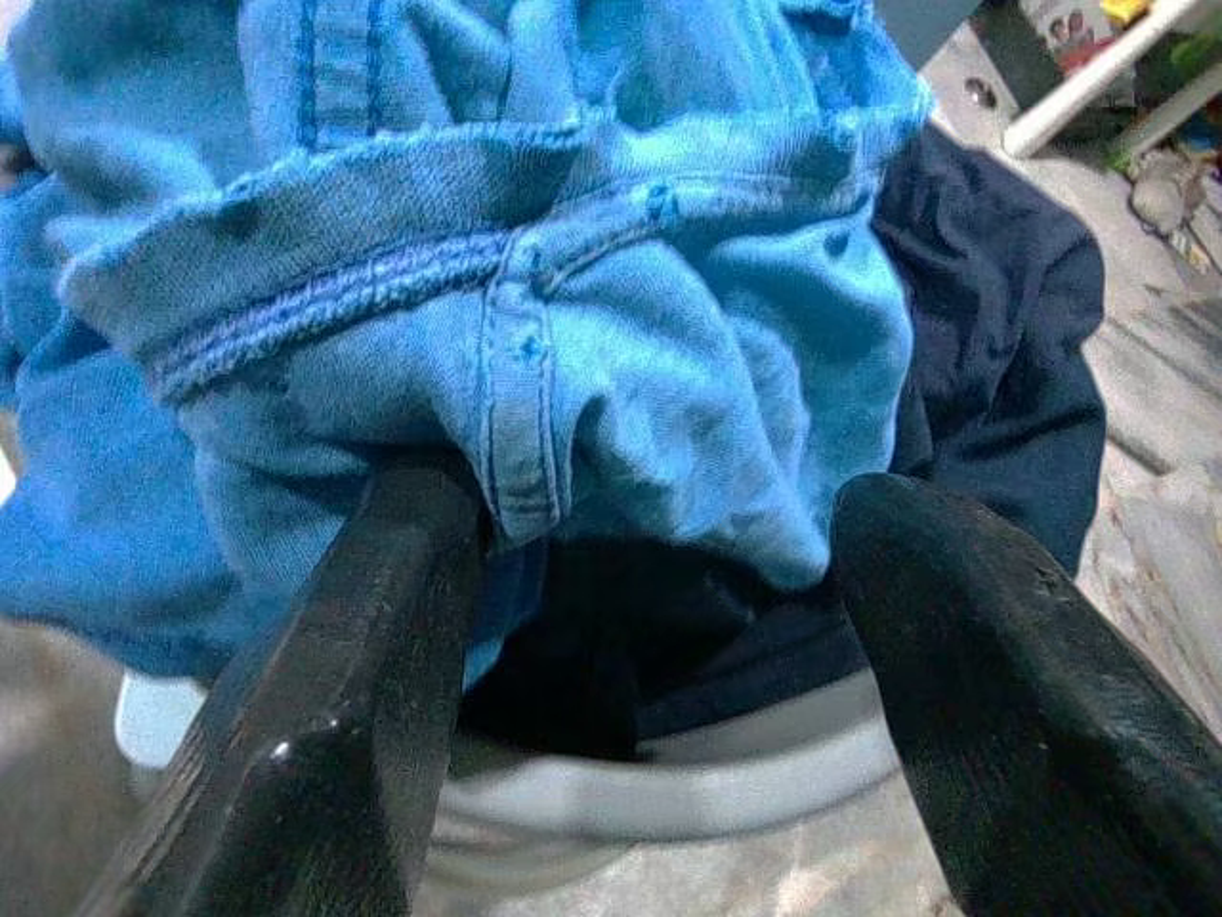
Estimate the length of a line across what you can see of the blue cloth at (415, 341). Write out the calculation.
Physical size ≈ 15.8 cm
Endpoints: (37, 341), (909, 341)
Size in pixels = 909 − 37 = 872 px
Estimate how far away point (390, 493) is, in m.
0.09
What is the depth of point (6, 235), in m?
0.12
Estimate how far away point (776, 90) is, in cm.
13.7
